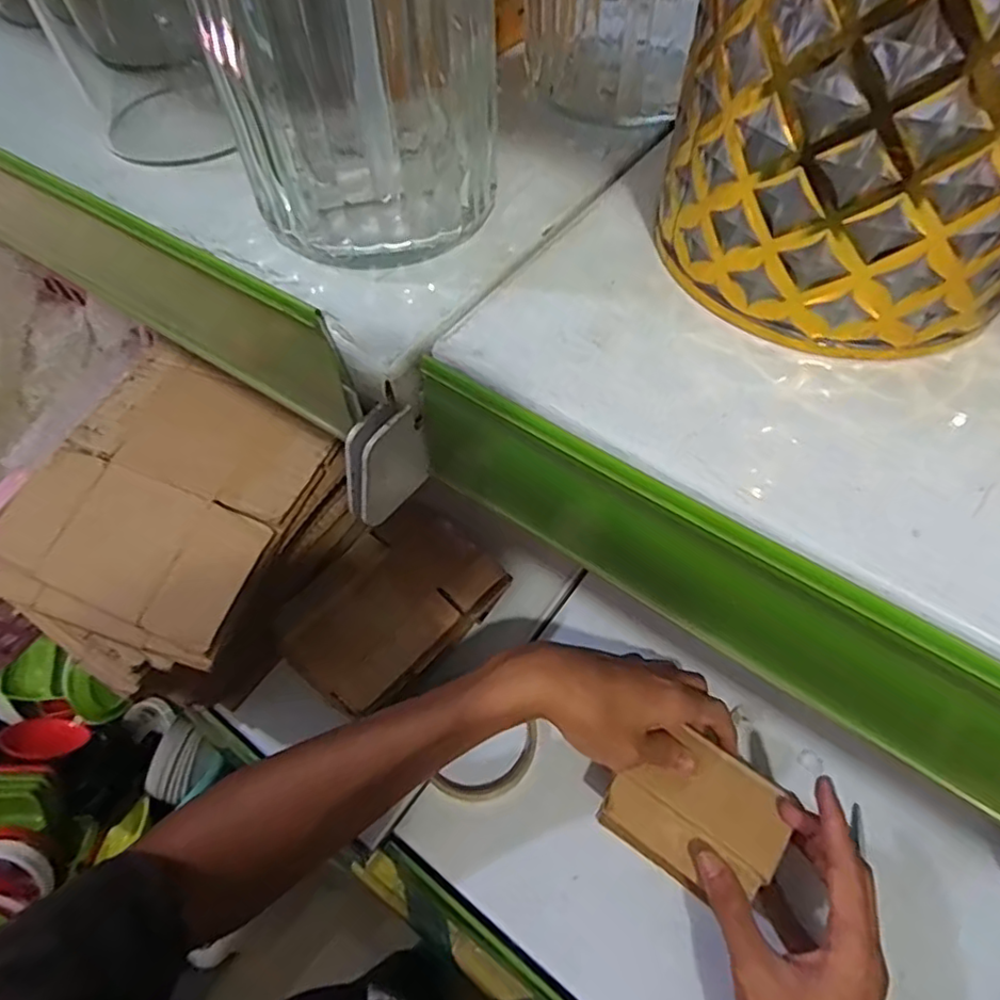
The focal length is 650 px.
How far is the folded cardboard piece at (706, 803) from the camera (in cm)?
38.8
